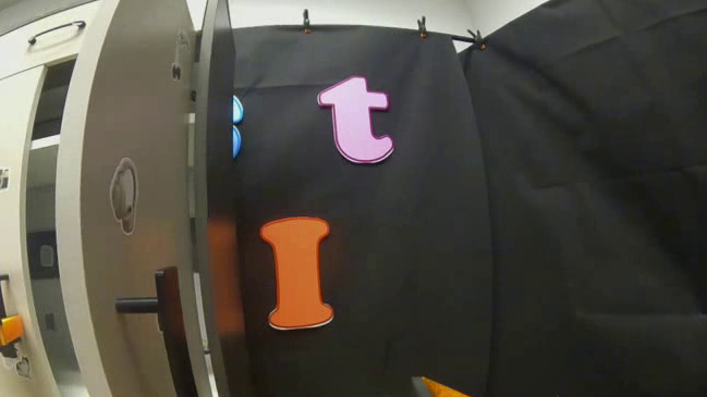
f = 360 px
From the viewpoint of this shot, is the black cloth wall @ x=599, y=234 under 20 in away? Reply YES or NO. NO.
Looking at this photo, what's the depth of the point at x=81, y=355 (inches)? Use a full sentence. The depth of the point at x=81, y=355 is 4.5 in.
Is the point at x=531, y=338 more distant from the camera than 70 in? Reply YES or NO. NO.
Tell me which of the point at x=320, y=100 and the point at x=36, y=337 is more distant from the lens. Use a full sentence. For the point at x=320, y=100 versus the point at x=36, y=337, the deeper object is the point at x=320, y=100.
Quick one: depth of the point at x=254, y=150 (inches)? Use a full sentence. As far as I can tell, the point at x=254, y=150 is 33.5 in from the camera.
